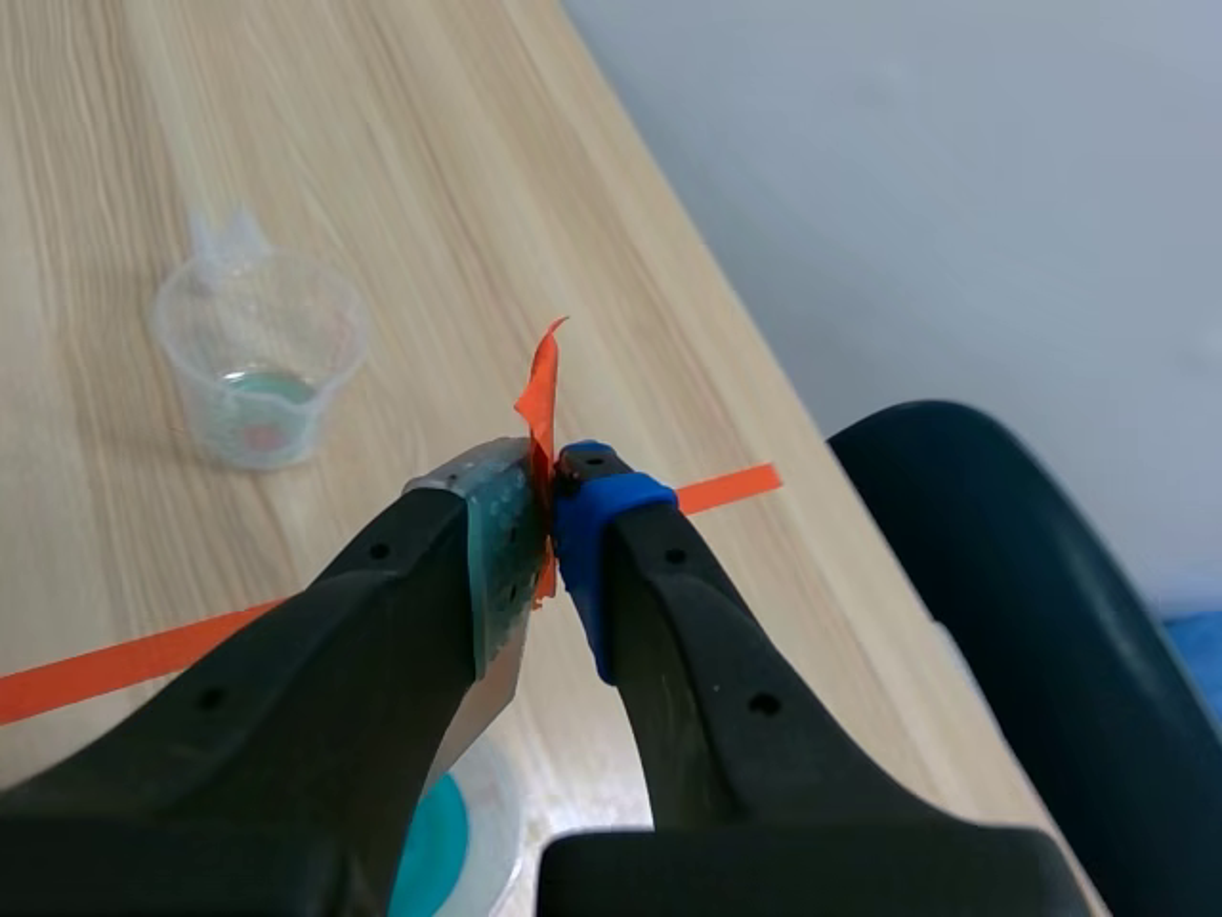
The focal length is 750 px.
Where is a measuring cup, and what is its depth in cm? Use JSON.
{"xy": [260, 333], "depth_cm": 43.8}
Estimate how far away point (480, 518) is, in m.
0.10
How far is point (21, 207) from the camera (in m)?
0.42
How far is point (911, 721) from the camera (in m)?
0.48
